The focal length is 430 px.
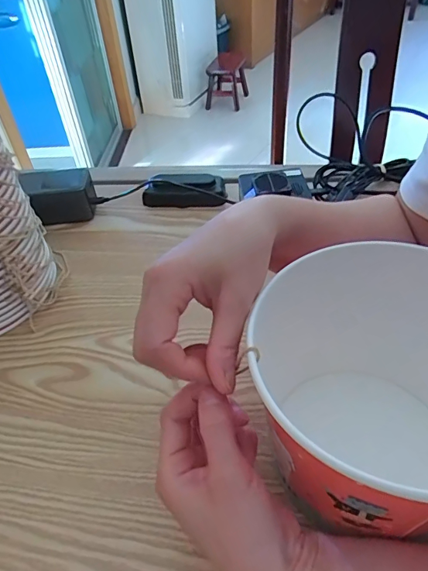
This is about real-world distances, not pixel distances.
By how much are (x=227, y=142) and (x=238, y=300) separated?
243.5 cm

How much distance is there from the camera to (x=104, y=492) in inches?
12.38

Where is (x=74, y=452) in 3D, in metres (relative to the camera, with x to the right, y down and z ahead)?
(-0.112, 0.133, 0.338)

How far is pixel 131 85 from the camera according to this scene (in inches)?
103.89

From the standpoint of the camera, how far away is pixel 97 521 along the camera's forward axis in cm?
30.0

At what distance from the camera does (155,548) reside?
286mm

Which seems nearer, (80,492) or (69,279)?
(80,492)

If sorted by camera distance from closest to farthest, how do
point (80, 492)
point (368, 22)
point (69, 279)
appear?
point (80, 492) → point (69, 279) → point (368, 22)

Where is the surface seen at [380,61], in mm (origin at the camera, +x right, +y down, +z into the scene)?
(389, -523, 1031)

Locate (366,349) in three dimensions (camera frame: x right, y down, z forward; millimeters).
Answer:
(122, 51, 349)

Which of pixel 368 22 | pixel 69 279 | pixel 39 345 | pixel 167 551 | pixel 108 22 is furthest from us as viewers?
pixel 108 22

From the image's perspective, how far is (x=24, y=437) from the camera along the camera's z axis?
349 millimetres

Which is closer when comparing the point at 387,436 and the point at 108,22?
the point at 387,436

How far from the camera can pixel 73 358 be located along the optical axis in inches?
15.85

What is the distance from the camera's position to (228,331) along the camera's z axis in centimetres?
24.3

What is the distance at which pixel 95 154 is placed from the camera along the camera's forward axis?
2.364 m

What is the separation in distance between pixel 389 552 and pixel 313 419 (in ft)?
0.380

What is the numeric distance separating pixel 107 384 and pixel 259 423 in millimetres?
138

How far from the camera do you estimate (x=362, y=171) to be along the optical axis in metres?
0.550

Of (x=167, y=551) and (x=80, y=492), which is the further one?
(x=80, y=492)

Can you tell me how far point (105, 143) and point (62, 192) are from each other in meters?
2.025

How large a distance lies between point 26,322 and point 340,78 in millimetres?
952

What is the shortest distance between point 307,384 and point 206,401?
0.143 m
